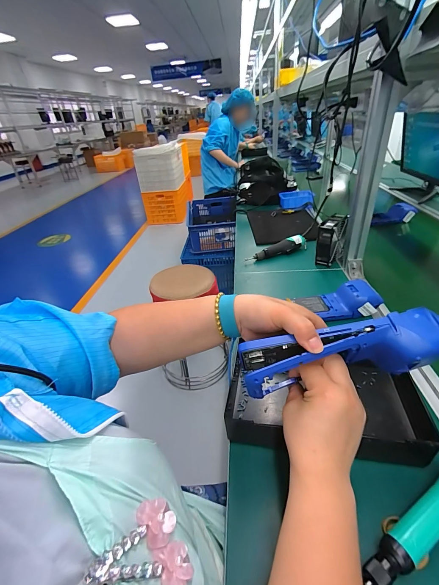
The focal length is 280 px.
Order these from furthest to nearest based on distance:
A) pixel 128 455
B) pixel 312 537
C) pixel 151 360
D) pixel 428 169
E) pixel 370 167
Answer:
pixel 428 169
pixel 370 167
pixel 151 360
pixel 128 455
pixel 312 537

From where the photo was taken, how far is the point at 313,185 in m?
1.799

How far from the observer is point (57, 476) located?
21.9cm

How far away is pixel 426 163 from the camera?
1683 millimetres

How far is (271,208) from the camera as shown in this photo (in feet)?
4.191

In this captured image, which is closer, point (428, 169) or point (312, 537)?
point (312, 537)

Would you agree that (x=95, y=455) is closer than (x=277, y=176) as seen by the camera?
Yes

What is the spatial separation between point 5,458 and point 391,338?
35.6cm

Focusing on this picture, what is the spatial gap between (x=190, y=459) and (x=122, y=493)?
39.54 inches

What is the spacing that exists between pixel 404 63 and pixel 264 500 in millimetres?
761

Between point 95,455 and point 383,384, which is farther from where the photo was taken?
point 383,384

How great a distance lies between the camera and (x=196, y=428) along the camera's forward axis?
1.203m

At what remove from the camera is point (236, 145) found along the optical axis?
2.286 metres

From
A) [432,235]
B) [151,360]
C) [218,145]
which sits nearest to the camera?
[151,360]

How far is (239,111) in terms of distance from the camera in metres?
2.280

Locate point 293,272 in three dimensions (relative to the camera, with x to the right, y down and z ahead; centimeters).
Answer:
(21.5, -5.8, 80.7)

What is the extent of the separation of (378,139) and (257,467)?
0.686 m

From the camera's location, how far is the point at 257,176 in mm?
1286

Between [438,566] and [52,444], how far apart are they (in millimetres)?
386

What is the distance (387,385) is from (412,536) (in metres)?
0.209

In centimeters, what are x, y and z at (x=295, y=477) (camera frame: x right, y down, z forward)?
(7.1, 17.4, 26.3)

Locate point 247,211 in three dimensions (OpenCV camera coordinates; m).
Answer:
(0.129, -0.371, 1.284)

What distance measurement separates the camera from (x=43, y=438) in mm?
229
